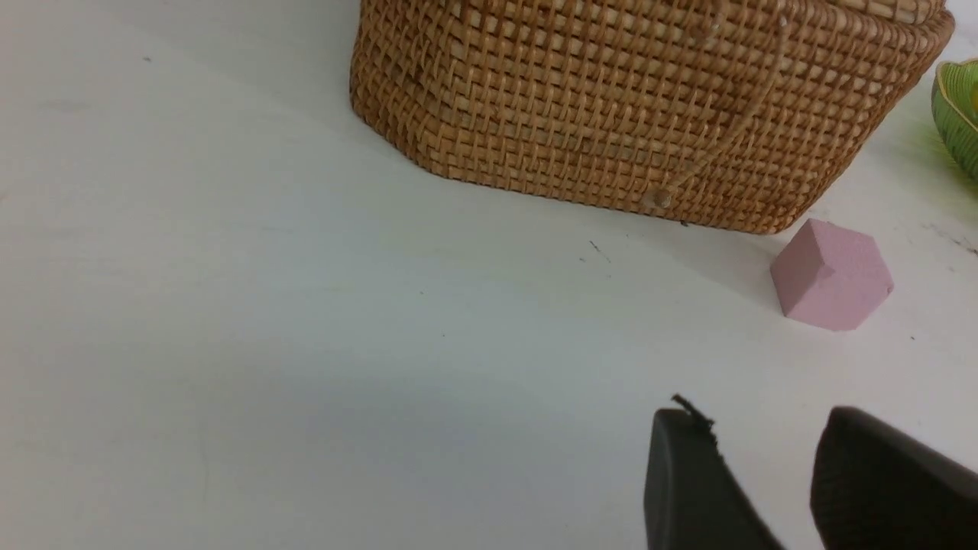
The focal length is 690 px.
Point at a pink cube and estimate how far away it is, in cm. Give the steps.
Position in the image: (831, 275)
Edges: (816, 326), (847, 228)
Size in the image = √((847 − 816)² + (326 − 228)²) = 103 px
Physical size ≈ 4.9 cm
Depth = focal length × physical size / size in the image = 690 × 4.9 / 103 = 32.8 cm
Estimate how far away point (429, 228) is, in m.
0.299
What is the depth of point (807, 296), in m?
0.319
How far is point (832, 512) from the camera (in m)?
0.112
